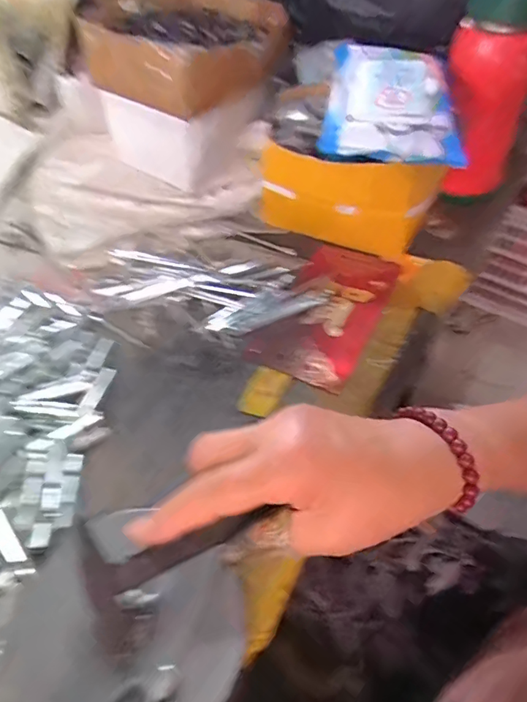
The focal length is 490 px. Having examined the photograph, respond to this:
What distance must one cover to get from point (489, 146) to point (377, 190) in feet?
0.730

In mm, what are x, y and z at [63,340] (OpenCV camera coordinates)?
(-166, -9, 406)

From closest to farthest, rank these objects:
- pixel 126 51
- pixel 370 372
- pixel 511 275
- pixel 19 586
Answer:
pixel 19 586, pixel 370 372, pixel 126 51, pixel 511 275

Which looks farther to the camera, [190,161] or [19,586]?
[190,161]

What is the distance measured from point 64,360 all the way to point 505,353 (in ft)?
3.811

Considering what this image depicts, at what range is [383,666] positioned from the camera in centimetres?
43.3

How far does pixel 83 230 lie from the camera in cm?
51.2

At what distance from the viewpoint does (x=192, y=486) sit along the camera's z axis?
0.792 feet

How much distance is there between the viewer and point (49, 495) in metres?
0.315

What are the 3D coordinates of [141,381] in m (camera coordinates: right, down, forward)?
(-0.097, 0.024, 0.390)

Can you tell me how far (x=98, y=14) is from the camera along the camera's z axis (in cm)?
60.6

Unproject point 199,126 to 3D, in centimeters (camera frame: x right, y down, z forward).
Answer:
(-6.6, -23.2, 50.4)

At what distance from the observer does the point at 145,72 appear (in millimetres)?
451

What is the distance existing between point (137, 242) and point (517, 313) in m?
1.099

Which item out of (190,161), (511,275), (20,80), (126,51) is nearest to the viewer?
(126,51)

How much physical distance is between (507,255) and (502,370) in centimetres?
29.4

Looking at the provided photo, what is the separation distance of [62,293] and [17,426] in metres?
0.147

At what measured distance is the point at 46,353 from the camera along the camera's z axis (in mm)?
394

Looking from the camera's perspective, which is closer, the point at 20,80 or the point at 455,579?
the point at 455,579

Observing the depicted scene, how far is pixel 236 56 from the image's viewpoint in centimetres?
44.0

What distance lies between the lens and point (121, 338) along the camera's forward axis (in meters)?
0.418

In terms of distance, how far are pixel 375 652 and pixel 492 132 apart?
529mm

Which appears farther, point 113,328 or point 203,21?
point 203,21
